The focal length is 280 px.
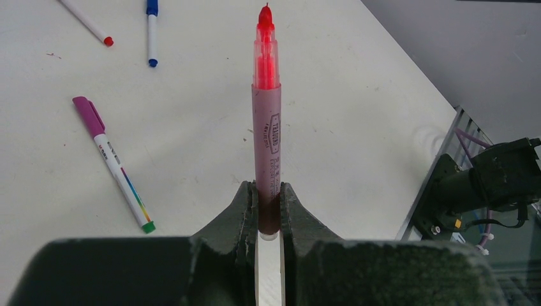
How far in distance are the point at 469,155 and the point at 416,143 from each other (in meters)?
0.148

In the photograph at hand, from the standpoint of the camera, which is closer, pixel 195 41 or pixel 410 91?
pixel 195 41

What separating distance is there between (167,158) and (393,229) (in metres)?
0.314

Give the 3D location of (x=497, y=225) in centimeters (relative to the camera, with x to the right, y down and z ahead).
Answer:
(43.1, 13.6, 52.8)

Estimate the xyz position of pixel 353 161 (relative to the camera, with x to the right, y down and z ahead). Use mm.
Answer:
(116, 9, 403)

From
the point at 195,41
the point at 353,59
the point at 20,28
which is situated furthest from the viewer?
the point at 353,59

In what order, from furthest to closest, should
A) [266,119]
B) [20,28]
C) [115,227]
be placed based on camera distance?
[20,28]
[115,227]
[266,119]

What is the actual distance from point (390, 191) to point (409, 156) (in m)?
0.099

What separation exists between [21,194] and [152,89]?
148 millimetres

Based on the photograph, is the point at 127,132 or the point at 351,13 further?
the point at 351,13

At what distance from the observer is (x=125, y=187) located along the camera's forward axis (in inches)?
9.59

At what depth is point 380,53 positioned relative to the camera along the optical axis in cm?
57.0

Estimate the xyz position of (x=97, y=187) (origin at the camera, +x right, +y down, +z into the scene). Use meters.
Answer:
(-0.153, 0.028, 0.239)

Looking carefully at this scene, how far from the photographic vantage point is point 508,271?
1.604 ft

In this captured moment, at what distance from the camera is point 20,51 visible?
25.3cm

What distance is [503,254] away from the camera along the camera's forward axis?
502 millimetres

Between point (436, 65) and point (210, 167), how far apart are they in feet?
2.034

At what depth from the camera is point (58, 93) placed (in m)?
0.254

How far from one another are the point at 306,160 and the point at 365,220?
0.113 metres

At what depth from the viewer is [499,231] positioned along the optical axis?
52.8cm

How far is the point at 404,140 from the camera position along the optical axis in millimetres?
487

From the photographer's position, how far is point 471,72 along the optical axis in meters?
0.619
